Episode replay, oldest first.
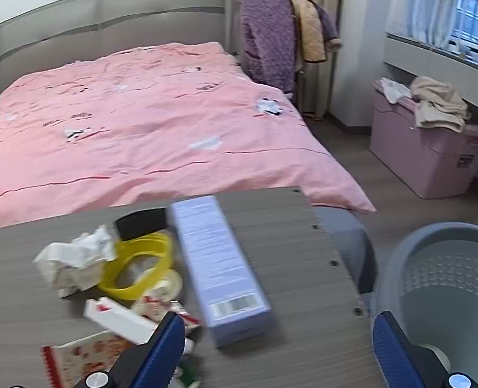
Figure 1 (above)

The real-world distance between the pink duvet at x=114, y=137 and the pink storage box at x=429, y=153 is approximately 136 cm.
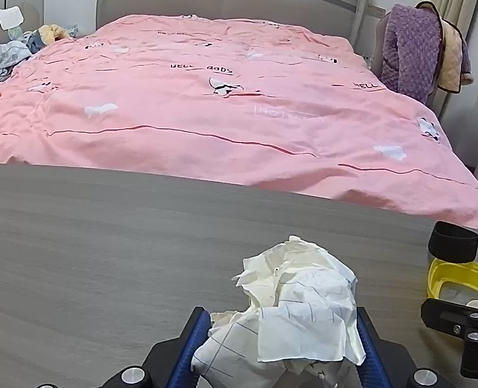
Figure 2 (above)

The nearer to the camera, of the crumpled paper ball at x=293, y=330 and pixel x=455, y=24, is the crumpled paper ball at x=293, y=330.
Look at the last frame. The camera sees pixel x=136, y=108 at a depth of 57 cm.
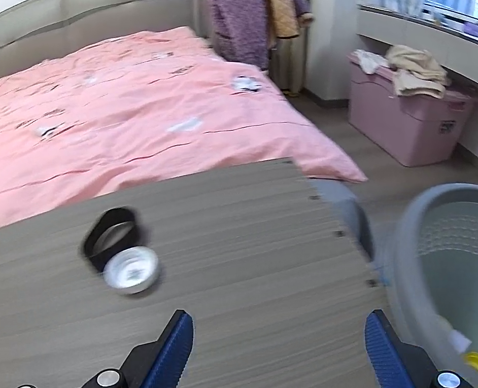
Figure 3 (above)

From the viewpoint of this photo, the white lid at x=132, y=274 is 23 cm away.
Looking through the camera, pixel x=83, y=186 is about 50 cm away.
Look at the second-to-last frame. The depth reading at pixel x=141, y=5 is 184 cm.
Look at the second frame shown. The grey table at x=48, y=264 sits 18 cm from the camera.
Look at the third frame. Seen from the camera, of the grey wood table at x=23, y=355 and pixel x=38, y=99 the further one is pixel x=38, y=99.
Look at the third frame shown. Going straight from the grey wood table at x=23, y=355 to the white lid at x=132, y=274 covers 12 cm.
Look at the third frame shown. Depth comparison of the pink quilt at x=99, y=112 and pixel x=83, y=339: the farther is the pink quilt at x=99, y=112.
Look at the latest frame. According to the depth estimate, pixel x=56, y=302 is 22 cm from the camera.
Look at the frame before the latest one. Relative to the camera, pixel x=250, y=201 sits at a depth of 25 cm.
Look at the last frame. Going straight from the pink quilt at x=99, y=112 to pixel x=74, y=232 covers 60 cm.
